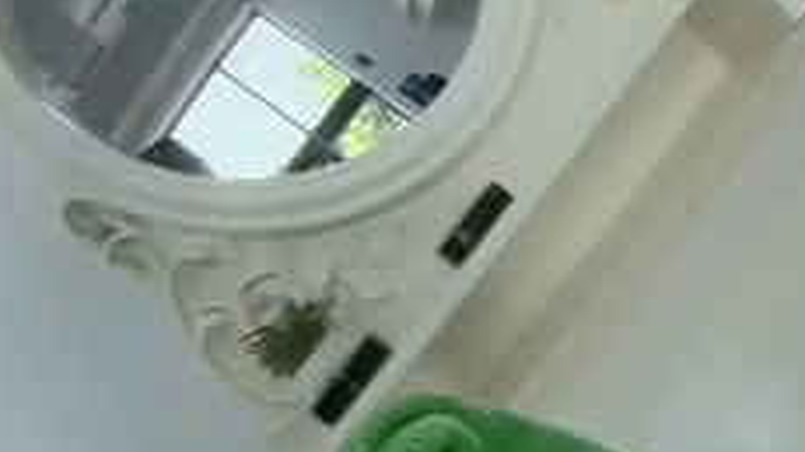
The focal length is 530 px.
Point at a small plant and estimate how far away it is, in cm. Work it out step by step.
Location: (299, 327)
Endpoints: (259, 365), (326, 298)
Span in the image = sqrt((326 - 259)**2 + (365 - 298)**2) = 95 px
Real span ~ 7.5 cm
Distance = focal length * real span / span in the image = 530 * 7.5 / 95 = 41.8 cm
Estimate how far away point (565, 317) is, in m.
0.387
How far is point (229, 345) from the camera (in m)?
0.486
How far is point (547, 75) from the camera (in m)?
0.424
